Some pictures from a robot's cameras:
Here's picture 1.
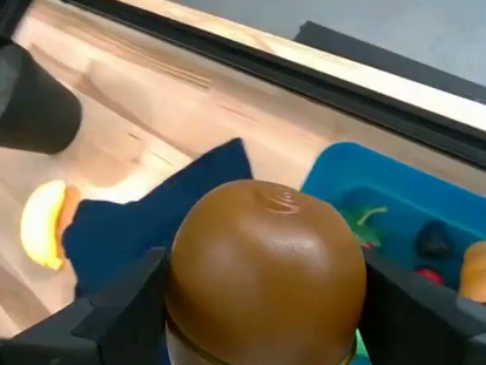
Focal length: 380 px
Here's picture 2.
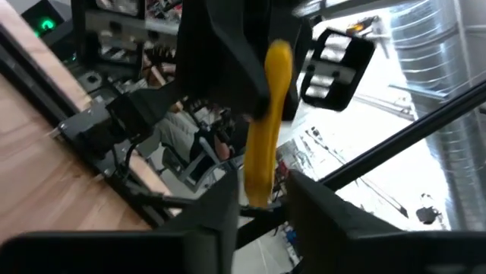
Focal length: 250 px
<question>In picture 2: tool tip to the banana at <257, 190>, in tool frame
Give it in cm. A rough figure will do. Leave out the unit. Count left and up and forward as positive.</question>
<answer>0, -1, 1</answer>
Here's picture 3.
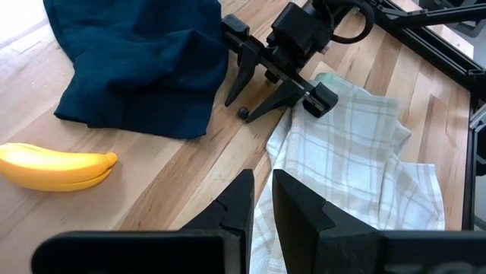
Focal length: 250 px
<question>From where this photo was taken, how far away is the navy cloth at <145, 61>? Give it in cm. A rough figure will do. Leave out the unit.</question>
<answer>27</answer>
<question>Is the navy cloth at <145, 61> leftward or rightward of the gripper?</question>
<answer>left</answer>
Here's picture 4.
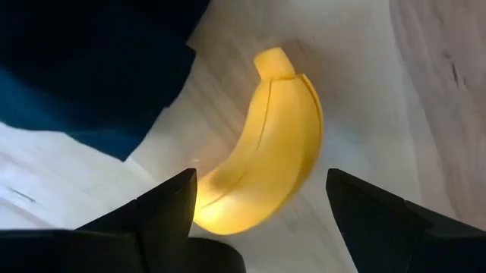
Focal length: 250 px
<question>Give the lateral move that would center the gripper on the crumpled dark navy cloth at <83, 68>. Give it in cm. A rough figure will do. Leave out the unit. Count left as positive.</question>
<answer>5</answer>
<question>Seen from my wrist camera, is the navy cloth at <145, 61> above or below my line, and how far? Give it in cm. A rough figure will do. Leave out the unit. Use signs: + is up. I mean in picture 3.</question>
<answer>4</answer>
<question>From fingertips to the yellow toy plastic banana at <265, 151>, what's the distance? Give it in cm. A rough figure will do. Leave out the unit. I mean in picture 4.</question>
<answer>2</answer>
